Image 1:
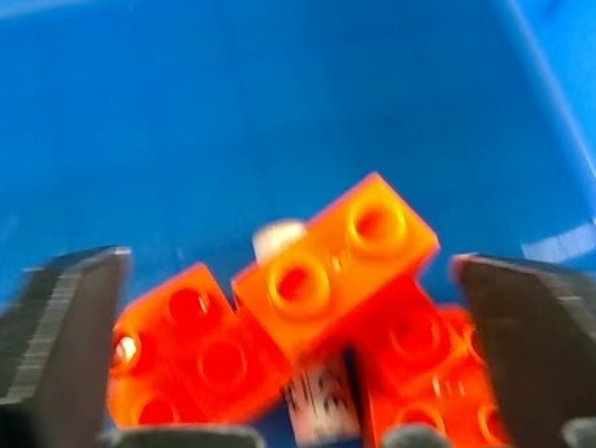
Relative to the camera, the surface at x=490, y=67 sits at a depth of 193 mm.
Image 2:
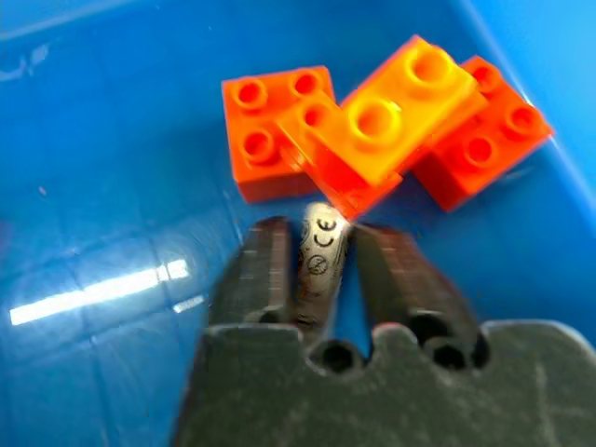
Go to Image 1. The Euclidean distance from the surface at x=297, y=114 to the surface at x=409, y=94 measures 34 mm.
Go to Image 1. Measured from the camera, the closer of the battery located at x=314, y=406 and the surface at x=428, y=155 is the battery located at x=314, y=406.
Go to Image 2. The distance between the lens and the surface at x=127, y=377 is 105 mm.
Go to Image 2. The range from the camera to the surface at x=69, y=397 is 104 mm.
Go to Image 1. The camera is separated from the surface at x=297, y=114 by 183 mm.
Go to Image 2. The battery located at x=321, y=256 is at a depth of 105 mm.
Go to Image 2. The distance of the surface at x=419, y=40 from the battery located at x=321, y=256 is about 59 mm.
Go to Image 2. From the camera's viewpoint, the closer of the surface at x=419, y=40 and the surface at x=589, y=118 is the surface at x=419, y=40.
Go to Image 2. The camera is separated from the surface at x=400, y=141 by 77 mm.
